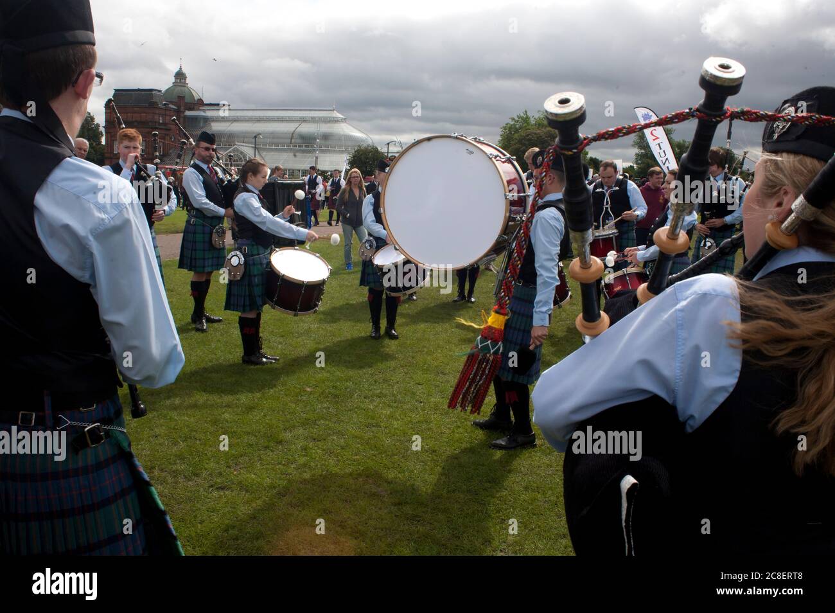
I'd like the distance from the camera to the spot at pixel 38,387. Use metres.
about 2.12 metres
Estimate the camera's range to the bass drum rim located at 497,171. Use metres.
about 3.55 metres
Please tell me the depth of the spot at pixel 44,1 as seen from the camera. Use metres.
about 2.09 metres
